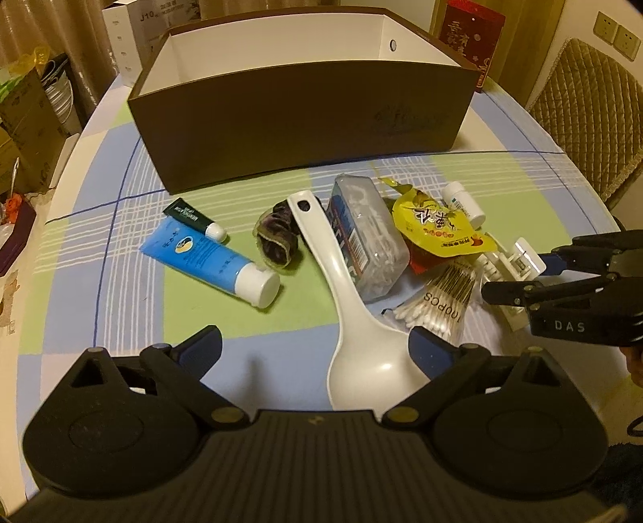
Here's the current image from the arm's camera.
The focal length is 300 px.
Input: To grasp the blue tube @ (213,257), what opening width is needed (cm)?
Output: 3.4 centimetres
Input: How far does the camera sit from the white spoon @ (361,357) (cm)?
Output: 18.8 centimetres
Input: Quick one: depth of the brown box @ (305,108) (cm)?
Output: 24.3 centimetres
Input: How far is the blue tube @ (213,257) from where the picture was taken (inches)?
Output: 8.6 inches
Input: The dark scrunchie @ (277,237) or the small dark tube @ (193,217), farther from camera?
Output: The small dark tube
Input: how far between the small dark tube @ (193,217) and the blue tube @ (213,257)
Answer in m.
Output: 0.060 metres
